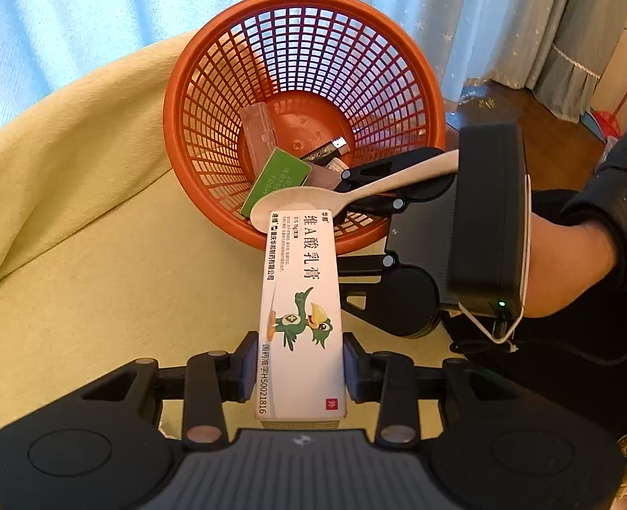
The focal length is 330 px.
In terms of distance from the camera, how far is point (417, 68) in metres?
0.223

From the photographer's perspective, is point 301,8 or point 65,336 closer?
point 301,8

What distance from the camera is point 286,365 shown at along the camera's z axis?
0.441ft

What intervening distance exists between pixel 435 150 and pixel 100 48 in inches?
19.92

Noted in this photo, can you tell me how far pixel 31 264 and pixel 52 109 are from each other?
22.5 centimetres

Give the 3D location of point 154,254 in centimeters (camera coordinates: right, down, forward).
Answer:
(-18.5, -0.3, 35.5)

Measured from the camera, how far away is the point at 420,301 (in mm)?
184

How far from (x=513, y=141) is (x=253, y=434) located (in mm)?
144

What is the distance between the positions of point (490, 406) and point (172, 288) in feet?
1.078

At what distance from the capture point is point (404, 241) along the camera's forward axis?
0.646ft

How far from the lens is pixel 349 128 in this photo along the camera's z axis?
35.6 cm

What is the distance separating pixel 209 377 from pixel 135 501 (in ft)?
0.166

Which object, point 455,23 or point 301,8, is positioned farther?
point 455,23

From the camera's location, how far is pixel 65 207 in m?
0.350

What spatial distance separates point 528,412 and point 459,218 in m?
0.085

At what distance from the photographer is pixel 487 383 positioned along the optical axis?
8.4cm

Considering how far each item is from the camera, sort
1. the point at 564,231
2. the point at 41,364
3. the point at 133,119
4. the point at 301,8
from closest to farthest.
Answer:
1. the point at 564,231
2. the point at 301,8
3. the point at 41,364
4. the point at 133,119

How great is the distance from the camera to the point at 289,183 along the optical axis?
0.828 feet

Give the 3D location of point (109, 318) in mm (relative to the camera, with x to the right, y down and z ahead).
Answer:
(-223, 66, 309)

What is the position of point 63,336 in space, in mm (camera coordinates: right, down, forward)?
(-289, 88, 293)

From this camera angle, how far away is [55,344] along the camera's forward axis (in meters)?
0.286

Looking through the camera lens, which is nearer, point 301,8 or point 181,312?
point 301,8

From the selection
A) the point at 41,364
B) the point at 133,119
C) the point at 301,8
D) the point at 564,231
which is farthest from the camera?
the point at 133,119
